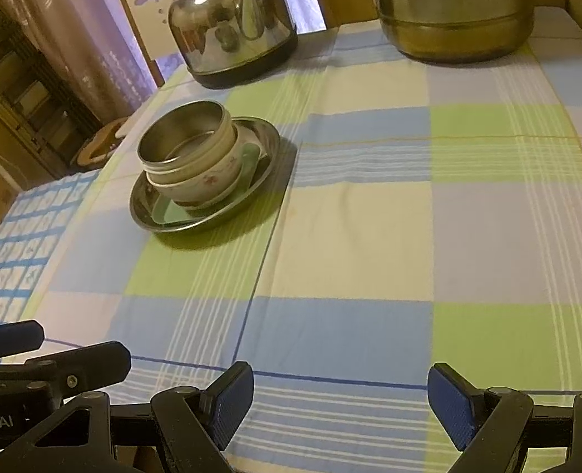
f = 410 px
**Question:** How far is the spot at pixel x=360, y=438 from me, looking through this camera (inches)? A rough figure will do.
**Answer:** Close to 11in.

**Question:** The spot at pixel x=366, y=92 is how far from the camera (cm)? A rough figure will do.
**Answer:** The spot at pixel x=366, y=92 sits about 57cm away.

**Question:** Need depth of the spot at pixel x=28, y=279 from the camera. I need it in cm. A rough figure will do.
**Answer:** The camera is 110cm from the spot at pixel x=28, y=279.

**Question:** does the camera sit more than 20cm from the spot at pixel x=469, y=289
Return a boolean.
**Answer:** true

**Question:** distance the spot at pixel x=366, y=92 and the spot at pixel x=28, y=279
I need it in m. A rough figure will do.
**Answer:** Roughly 1.12m in a straight line.

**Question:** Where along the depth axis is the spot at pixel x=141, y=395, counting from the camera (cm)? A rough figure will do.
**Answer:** 36cm or so.

